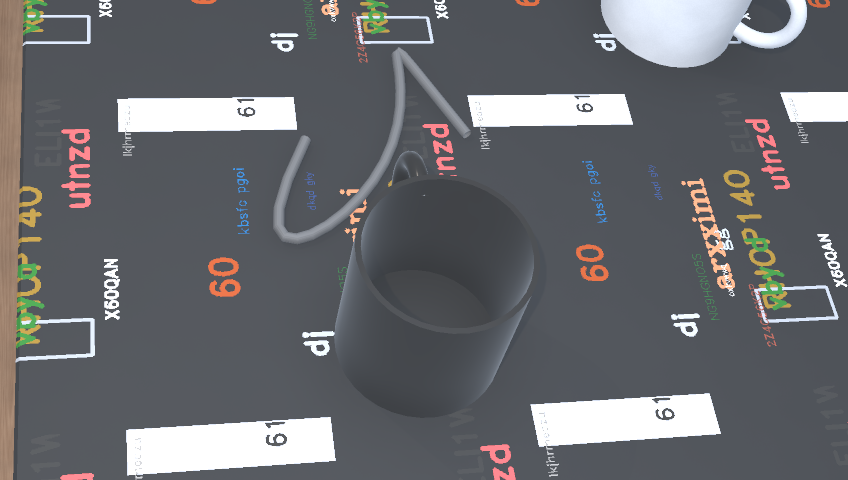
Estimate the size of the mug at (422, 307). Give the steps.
Actual size: about 12.8 cm
Edges: (378, 404), (480, 183)
Size in pixels = sqrt((480 - 378)^2 + (404 - 183)^2) = 243 px
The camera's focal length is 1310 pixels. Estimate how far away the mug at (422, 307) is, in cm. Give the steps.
Distance = focal length * actual size / size in pixels = 1310 * 12.8 / 243 = 69.0 cm
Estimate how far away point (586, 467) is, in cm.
68.8
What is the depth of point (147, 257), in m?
0.713
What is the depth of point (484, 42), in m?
0.839
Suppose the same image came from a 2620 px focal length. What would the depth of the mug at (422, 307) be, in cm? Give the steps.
Distance = focal length * actual size / size in pixels = 2620 * 12.8 / 243 = 138.0 cm
